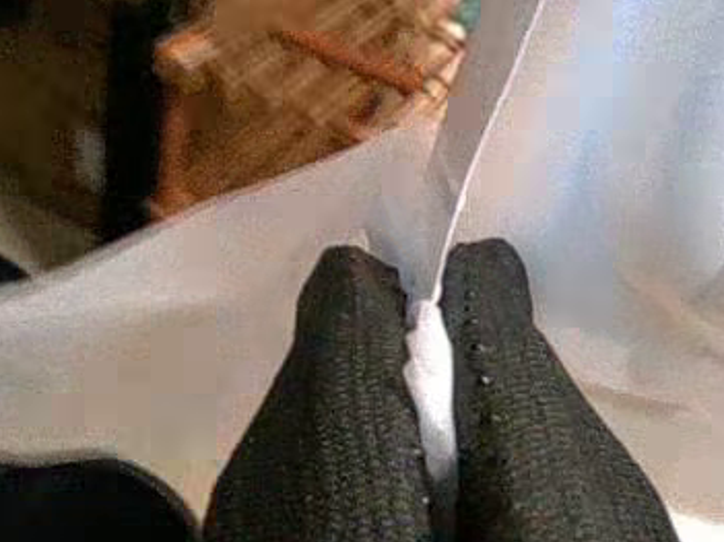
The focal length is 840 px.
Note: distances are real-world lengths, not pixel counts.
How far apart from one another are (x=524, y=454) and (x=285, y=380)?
0.021 m

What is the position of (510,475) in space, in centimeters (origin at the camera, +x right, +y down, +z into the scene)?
(1.1, 1.5, 6.2)

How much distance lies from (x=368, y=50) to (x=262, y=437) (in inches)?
29.75

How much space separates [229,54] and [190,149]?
113 mm

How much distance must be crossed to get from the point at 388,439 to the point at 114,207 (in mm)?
864

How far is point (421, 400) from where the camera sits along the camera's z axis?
6.9 centimetres

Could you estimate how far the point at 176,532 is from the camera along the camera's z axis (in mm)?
647

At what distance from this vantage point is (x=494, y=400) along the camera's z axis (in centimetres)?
6.7

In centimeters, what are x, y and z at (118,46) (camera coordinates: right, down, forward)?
(-22.9, -21.1, 77.2)

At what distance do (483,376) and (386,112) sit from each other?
0.673m

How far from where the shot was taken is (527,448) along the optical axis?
6.3 centimetres

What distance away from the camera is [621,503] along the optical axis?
2.47 inches

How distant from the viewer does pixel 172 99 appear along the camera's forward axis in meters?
0.748

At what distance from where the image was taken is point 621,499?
0.063 metres

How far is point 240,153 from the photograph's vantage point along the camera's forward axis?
35.44 inches

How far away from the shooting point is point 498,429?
6.5 centimetres

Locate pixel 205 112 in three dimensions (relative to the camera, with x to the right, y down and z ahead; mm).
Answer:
(-151, -154, 799)

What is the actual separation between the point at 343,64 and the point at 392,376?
2.303 ft

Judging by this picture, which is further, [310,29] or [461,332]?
[310,29]
